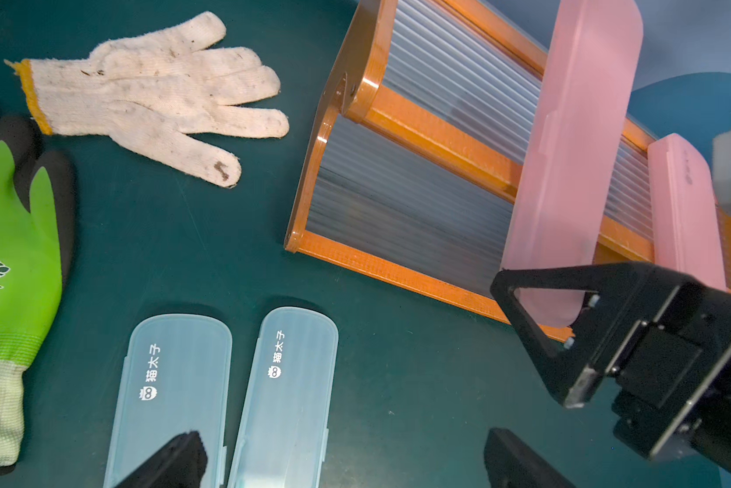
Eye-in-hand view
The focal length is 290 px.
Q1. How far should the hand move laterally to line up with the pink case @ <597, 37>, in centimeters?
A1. Close to 16.0 cm to the right.

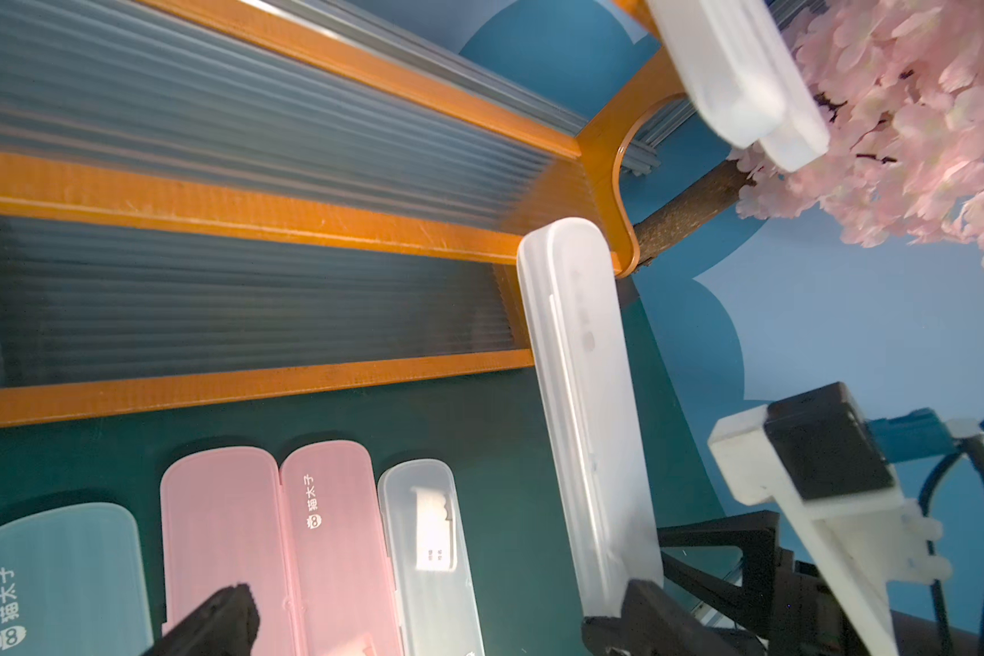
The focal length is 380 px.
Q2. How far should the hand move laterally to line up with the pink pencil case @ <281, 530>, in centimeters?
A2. Close to 11.5 cm to the left.

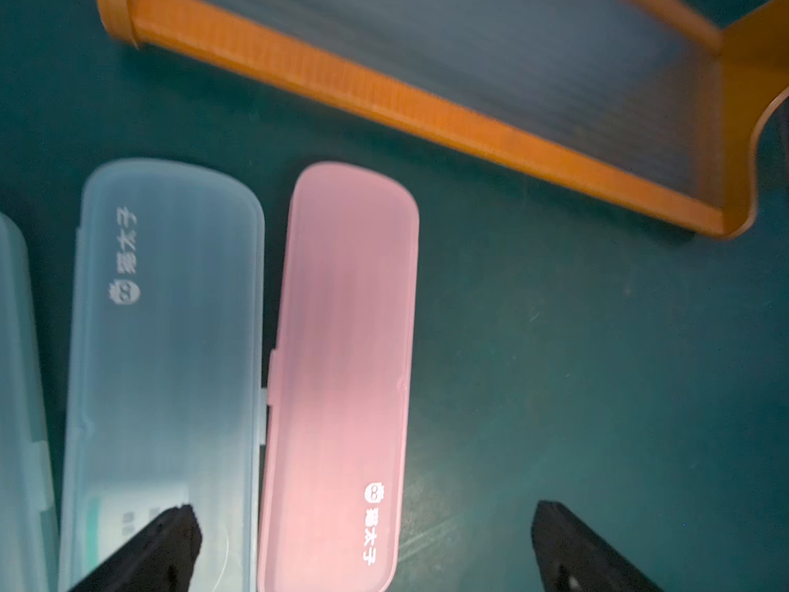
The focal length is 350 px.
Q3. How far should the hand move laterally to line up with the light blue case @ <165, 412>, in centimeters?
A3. Close to 8.8 cm to the left.

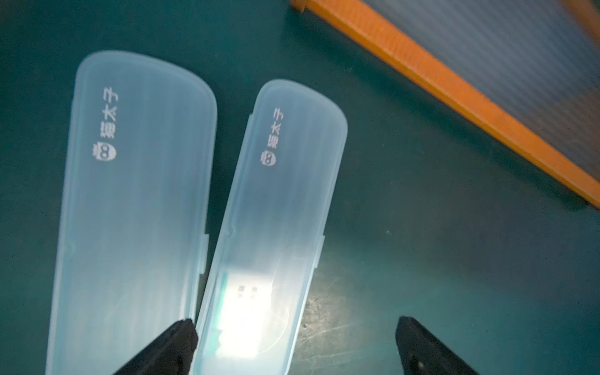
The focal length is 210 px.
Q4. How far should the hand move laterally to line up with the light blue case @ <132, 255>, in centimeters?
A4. Close to 10.7 cm to the left.

